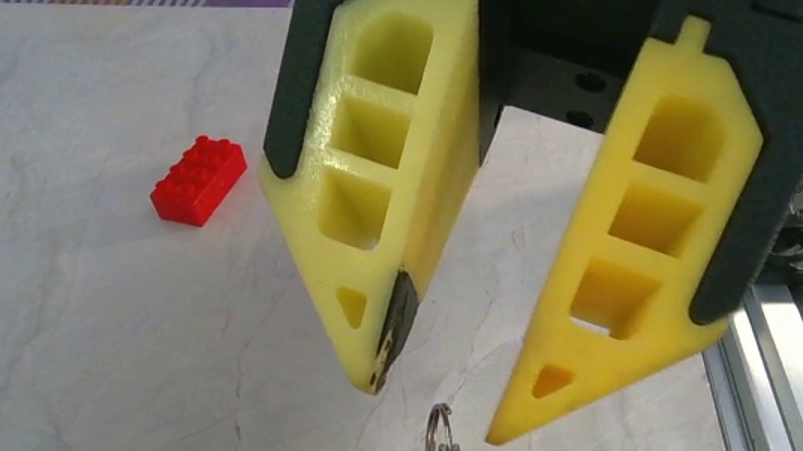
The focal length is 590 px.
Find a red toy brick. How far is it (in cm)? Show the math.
Pixel: (198, 185)
Endpoints: (168, 219), (230, 141)
Size in pixels = √((230 − 168)² + (219 − 141)²) = 100 px
True size ≈ 6.6 cm
Depth = focal length × true size ÷ size in pixels = 590 × 6.6 ÷ 100 = 38.9 cm
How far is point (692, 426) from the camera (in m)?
0.286
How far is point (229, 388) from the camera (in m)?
0.301
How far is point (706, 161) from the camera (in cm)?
8.2
